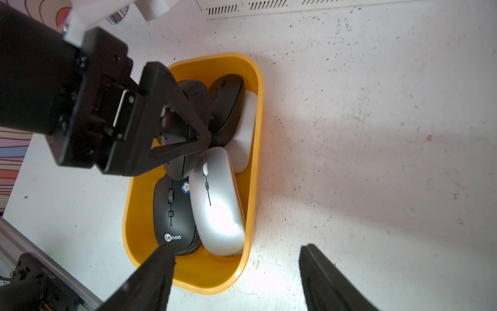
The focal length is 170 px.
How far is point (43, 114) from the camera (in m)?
0.093
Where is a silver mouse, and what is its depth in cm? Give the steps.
Position in the image: (215, 209)
Edges: (191, 208), (239, 198)
Size in pixels = sqrt((239 - 191)^2 + (208 - 198)^2) = 49 px
Actual size ≈ 5.5 cm
Distance from the camera = focal length * actual size / size in pixels = 170 * 5.5 / 49 = 19.1 cm
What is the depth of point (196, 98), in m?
0.181
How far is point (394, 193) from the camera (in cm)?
18.7
